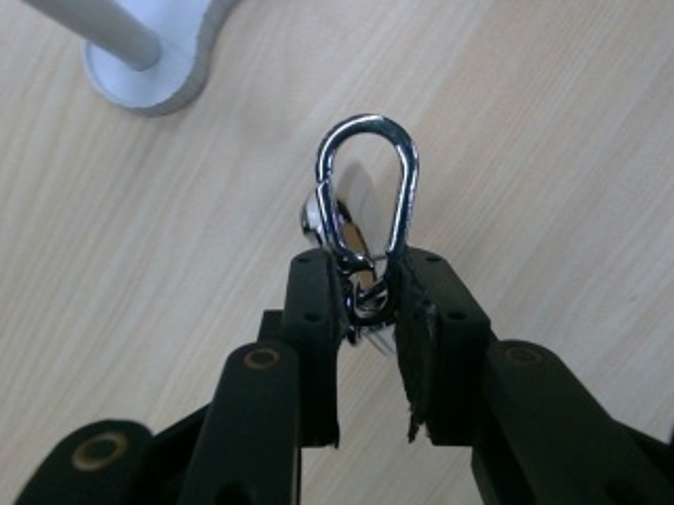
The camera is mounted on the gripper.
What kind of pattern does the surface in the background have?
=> It has a pale, streaky wood-grain pattern.
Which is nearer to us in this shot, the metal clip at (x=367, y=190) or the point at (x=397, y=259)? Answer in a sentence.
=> I'd say the point at (x=397, y=259).
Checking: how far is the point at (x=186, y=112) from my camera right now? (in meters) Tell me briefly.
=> 0.233 m, roughly.
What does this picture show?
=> Seen from above, a black two-fingered gripper holds a shiny metal clip over a pale wood-grain surface, with part of a light grey stand-like object at the top left.
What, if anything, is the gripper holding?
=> It is holding a shiny silver metal clip with a looped end.
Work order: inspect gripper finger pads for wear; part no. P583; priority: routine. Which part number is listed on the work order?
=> P583
